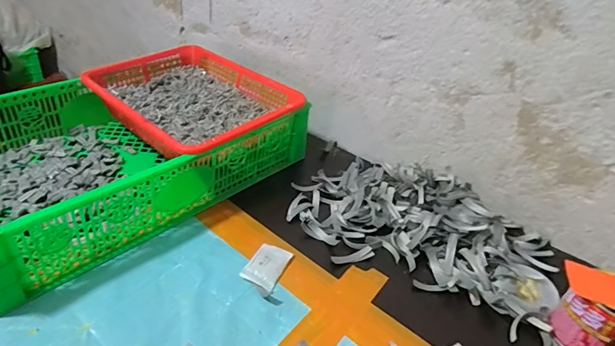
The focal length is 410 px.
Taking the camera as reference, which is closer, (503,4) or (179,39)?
(503,4)

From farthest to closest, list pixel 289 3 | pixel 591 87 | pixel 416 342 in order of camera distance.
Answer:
1. pixel 289 3
2. pixel 591 87
3. pixel 416 342

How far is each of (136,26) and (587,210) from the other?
0.967m

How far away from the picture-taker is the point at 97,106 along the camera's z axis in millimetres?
629

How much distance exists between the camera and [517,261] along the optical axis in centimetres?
52.3

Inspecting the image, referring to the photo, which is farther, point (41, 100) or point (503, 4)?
point (41, 100)

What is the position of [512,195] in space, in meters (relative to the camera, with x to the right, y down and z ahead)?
(0.277, 0.030, 0.589)

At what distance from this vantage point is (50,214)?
1.189ft

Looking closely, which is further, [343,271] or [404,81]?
[404,81]

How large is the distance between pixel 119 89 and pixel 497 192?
599 millimetres

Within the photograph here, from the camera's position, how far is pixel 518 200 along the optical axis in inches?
23.15

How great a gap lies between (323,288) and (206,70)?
1.504 ft

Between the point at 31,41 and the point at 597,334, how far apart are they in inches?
58.76

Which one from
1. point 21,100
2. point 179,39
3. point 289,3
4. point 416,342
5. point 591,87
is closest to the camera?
point 416,342

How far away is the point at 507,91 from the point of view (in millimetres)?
542

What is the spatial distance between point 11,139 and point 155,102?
0.218m

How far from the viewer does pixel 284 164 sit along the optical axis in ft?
2.154

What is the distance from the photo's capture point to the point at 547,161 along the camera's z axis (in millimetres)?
548

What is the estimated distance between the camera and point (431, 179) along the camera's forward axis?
1.908ft

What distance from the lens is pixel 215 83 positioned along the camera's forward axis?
0.687 m

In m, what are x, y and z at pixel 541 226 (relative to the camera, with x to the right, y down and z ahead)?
(0.311, 0.071, 0.584)

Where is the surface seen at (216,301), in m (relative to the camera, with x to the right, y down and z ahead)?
(-0.097, 0.136, 0.423)

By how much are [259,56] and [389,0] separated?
278 millimetres
